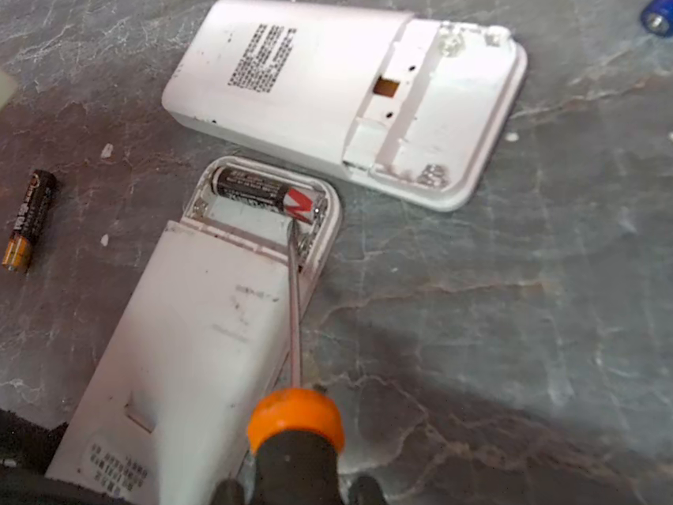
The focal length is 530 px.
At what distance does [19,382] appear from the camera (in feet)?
0.658

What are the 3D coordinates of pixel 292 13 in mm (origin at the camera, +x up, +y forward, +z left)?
(81, 186, 16)

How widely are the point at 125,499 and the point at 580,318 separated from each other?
0.413ft

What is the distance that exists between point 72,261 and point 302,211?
0.109m

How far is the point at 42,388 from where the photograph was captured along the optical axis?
195 millimetres

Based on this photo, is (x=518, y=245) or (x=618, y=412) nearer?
(x=618, y=412)

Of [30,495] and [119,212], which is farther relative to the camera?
[119,212]

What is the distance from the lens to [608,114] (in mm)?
149

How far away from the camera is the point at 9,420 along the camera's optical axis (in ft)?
0.510

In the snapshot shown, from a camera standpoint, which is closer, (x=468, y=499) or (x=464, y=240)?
(x=468, y=499)

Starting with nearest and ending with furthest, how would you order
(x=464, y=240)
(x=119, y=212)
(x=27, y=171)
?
(x=464, y=240)
(x=119, y=212)
(x=27, y=171)

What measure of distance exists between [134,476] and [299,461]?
0.271 ft

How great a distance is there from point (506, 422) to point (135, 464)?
99 mm

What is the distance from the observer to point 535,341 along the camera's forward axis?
0.450 ft

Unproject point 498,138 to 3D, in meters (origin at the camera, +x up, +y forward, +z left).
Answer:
(0.032, 0.159, -0.046)

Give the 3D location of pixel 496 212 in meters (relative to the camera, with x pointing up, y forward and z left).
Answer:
(0.011, 0.152, -0.043)

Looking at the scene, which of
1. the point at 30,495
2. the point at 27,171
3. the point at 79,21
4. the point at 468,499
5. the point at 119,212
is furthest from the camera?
the point at 79,21

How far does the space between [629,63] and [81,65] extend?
9.66 inches

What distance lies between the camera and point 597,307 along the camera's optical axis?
13.5 centimetres

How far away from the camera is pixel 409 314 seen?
0.151m

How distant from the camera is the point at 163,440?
14.8cm

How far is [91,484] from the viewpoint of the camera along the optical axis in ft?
0.497

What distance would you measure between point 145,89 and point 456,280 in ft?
0.544
